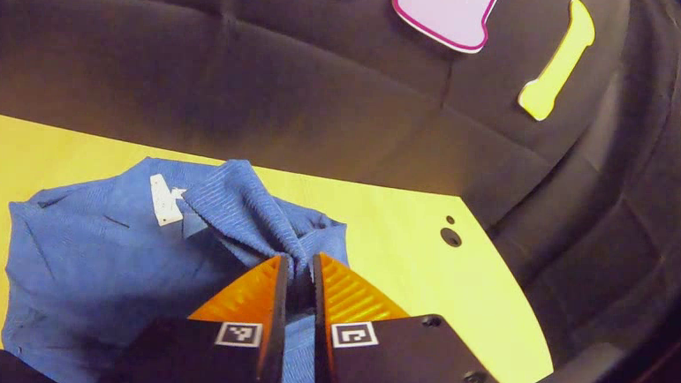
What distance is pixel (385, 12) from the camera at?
About 23.8 centimetres from the camera.
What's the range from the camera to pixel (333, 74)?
Somewhere near 29.4 centimetres.
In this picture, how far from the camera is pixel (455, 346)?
It's 6.3 centimetres away.
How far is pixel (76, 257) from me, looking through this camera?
The depth is 16.2 centimetres.
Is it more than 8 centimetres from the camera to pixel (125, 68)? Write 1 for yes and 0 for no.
1
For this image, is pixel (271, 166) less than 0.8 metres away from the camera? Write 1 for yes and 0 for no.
1
